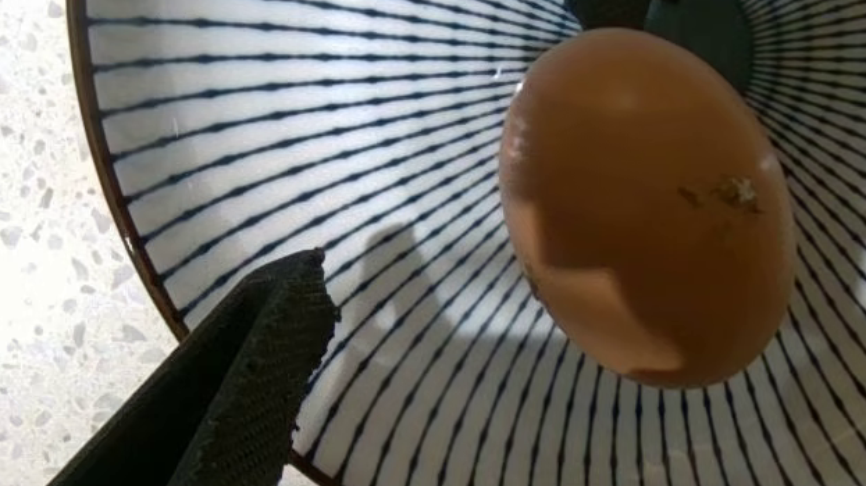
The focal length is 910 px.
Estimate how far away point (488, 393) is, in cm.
17.0
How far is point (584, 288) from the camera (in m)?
0.13
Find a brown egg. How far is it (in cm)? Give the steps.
Location: (649, 224)
Endpoints: (564, 44), (730, 375)
Span in pixels = √((730 − 564)² + (375 − 44)²) = 370 px
Actual span ≈ 5.4 cm
Depth = focal length × actual span ÷ span in pixels = 910 × 5.4 ÷ 370 = 13.3 cm
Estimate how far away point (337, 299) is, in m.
0.16
